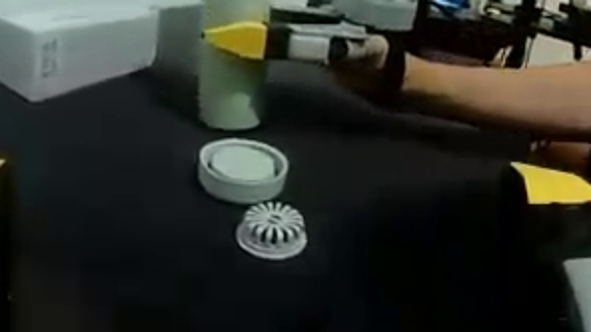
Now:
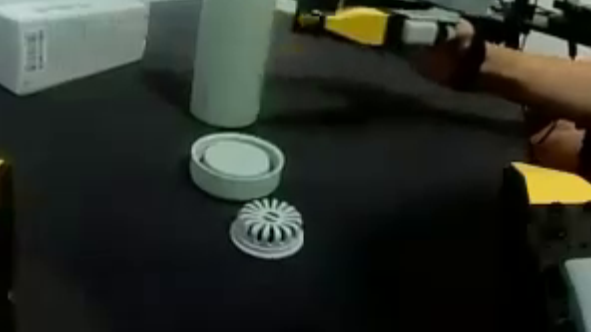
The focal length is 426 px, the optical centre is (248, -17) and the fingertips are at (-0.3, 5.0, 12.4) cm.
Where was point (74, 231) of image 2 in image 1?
[85, 232]
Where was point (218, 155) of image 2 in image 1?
[225, 159]
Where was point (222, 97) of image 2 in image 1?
[226, 102]
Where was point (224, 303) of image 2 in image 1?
[229, 300]
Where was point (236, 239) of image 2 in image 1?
[241, 240]
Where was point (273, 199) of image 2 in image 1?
[277, 202]
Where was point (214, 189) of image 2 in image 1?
[220, 192]
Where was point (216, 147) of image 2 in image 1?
[223, 152]
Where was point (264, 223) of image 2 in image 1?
[267, 225]
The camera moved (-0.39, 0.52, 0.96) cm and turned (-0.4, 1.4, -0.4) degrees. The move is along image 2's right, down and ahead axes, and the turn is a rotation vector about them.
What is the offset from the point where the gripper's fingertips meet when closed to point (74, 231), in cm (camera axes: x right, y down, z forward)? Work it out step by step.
Match in image 1: (85, 232)
Lens distortion: too large to triangulate
Depth by eye ~ 18.5 cm
Right of the camera ~ -9.2 cm
Down from the camera ~ 13.1 cm
From the fingertips = (right, down, depth) - fingertips = (-9.2, 13.1, 18.5) - (-0.3, 5.0, 12.4) = (-8.9, 8.1, 6.1) cm
Is that point where the fingertips would close? no
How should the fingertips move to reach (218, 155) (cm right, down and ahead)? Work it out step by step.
Match in image 1: (225, 159)
Lens distortion: small
Corrected for the turn = (225, 159) rotated by (0.4, -1.4, 0.4) degrees = (213, 156)
Shift in x = 213 - 218 = -5 px, too small to triangulate
Depth by eye ~ 26.9 cm
Right of the camera ~ -2.0 cm
Down from the camera ~ 11.5 cm
From the fingertips = (right, down, depth) - fingertips = (-2.0, 11.5, 26.9) - (-0.3, 5.0, 12.4) = (-1.7, 6.5, 14.5) cm
Is that point where the fingertips would close? no
